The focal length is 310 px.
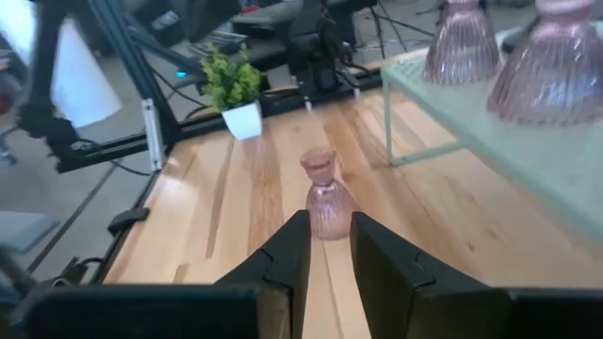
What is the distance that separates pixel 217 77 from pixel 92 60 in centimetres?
383.3

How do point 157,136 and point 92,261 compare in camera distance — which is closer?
point 92,261

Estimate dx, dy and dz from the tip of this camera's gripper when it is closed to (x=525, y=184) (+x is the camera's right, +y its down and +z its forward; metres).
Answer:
(0.112, -0.012, 0.058)

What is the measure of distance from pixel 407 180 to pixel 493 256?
13.8 cm

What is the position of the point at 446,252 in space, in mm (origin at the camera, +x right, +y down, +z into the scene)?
(138, 77, 293)

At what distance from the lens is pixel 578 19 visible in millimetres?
181

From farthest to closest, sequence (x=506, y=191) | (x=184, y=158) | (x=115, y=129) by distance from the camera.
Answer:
(x=115, y=129), (x=184, y=158), (x=506, y=191)

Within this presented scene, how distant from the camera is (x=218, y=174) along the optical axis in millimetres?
515

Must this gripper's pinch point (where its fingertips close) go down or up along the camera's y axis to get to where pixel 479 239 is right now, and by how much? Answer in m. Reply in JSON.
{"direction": "down", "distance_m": 0.047}

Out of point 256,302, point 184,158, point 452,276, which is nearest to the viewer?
point 256,302

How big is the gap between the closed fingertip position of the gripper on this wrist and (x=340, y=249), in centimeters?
22.8

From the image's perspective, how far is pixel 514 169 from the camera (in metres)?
0.17

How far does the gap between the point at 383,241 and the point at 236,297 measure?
0.175ft

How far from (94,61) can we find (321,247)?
418.7 centimetres

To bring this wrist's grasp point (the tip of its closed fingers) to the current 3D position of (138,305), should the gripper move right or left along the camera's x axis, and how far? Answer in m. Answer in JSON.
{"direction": "left", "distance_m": 0.030}

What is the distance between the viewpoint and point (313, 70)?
641 mm

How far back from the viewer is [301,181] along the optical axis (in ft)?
1.46

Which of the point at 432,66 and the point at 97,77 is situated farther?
the point at 97,77

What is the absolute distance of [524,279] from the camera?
0.26m

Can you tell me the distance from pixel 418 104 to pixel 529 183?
0.13 meters

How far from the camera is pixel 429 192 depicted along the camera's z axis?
0.36m

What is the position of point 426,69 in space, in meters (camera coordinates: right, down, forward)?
(0.122, -0.101, 0.301)

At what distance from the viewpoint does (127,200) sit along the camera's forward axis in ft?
1.73

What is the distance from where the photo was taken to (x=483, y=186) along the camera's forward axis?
13.82 inches

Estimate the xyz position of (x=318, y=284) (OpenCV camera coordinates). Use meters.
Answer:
(0.016, 0.109, 0.297)

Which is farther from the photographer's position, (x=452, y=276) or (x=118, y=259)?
(x=118, y=259)

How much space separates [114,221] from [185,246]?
151 mm
